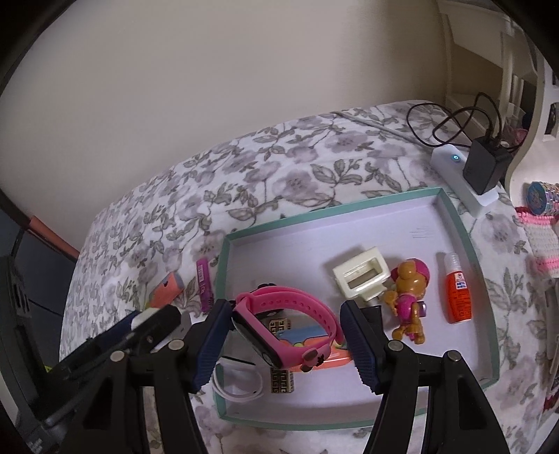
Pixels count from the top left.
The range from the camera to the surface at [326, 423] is 6.3 inches.
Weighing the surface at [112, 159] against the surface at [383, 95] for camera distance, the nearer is the surface at [383, 95].
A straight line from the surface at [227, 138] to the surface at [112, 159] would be 17.0 inches long.
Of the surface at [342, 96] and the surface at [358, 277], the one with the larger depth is the surface at [342, 96].
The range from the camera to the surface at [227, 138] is 19.2 inches.
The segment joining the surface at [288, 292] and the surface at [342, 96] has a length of 18.7 inches.
